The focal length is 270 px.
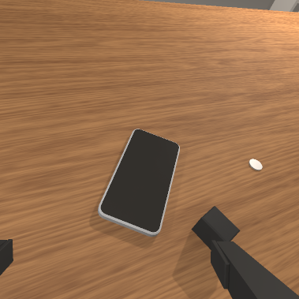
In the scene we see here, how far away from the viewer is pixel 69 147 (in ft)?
1.059

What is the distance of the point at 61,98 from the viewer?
1.240ft

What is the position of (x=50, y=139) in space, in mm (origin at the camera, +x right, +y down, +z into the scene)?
(-121, -12, 323)

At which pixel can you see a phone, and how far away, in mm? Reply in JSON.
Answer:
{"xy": [141, 184], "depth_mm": 306}

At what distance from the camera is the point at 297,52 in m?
0.753

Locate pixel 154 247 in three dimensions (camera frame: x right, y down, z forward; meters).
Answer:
(0.005, 0.098, 0.270)

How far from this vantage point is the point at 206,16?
30.08 inches

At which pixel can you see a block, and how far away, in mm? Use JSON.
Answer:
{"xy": [215, 227], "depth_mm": 269}

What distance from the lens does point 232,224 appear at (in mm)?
278

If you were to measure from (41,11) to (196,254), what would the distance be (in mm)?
538

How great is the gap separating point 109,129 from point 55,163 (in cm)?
9.0

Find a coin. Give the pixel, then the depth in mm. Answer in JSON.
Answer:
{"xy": [255, 164], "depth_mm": 391}

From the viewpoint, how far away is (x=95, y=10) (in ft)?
1.975

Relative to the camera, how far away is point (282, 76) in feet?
2.031

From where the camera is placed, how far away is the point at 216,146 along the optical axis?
0.398 m
